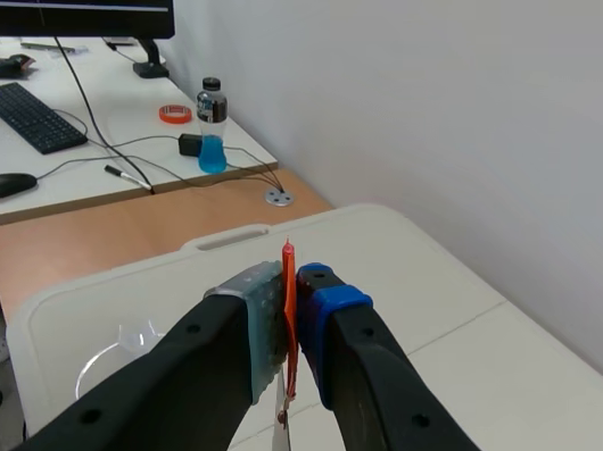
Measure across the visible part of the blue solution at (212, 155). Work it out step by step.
True size ≈ 9.0 cm
Edge pixels: (212, 135), (212, 173)
Size in the image = 173 - 135 = 38 px
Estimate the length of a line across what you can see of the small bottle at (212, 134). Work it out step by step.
True size ≈ 22.4 cm
Edge pixels: (212, 77), (212, 173)
Size in the image = 173 - 77 = 96 px
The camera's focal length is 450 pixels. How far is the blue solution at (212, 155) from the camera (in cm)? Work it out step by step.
Distance = focal length · true size / size in the image = 450 · 9.0 / 38 = 106.6 cm
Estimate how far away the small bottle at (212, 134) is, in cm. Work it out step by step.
Distance = focal length · true size / size in the image = 450 · 22.4 / 96 = 105.0 cm
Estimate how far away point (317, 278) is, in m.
0.116
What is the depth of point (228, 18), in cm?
119.4
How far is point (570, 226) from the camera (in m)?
0.631
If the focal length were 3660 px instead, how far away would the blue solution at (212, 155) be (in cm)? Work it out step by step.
Distance = focal length · true size / size in the image = 3660 · 9.0 / 38 = 866.8 cm
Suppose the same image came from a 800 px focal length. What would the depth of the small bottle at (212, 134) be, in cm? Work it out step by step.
Distance = focal length · true size / size in the image = 800 · 22.4 / 96 = 186.7 cm
